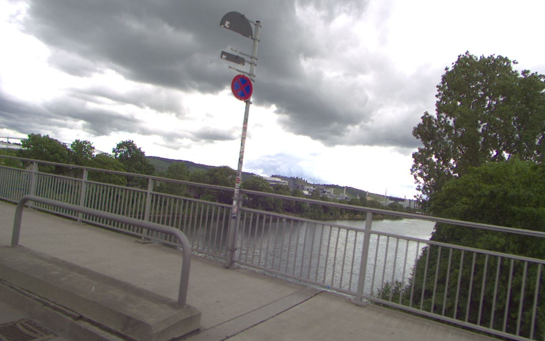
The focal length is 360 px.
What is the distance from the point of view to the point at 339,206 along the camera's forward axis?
5151mm

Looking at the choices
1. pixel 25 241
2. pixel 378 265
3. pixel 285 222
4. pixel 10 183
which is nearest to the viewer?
pixel 378 265

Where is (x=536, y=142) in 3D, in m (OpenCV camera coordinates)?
(22.94, -2.28, 30.97)

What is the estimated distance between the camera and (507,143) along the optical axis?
32.8 m

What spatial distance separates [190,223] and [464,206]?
32.7ft

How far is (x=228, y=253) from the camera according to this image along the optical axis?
6099 millimetres

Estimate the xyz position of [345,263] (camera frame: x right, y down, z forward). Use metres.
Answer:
(1.05, 1.28, 5.01)

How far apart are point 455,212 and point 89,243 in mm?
11681

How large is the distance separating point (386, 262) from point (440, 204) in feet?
36.9

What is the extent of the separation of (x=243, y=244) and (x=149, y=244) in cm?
236

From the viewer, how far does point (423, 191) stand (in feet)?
122

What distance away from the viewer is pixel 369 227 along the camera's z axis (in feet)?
16.0

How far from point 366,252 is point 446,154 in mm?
35627

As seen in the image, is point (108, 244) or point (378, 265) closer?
point (378, 265)

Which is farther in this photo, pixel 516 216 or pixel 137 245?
pixel 516 216

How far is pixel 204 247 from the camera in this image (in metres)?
6.37

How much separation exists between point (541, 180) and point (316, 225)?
11429 mm

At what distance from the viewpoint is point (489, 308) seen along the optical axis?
42.0 ft

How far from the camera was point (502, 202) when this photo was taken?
14397 millimetres

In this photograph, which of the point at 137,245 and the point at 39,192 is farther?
the point at 39,192

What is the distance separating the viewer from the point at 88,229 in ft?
26.4

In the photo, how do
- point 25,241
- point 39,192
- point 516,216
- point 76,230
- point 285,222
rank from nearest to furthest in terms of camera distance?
point 285,222, point 25,241, point 76,230, point 39,192, point 516,216

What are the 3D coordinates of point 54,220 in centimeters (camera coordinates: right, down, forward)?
(-533, 119, 876)
